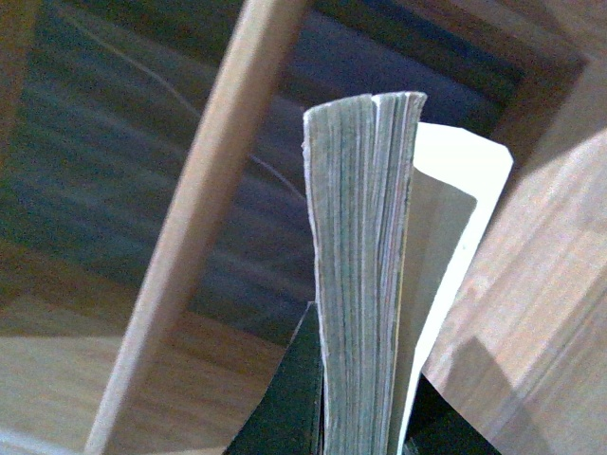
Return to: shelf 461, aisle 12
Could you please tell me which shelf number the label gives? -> Shelf 461
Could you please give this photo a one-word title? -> Book
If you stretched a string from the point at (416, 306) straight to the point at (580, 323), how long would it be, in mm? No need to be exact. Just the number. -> 337
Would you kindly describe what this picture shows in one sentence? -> A thin, pale book is held page-edge toward the camera by dark gripper fingers, with blurry wooden surfaces and dark panels behind it.
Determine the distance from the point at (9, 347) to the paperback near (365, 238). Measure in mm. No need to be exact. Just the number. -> 506
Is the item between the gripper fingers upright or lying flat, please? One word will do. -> Upright
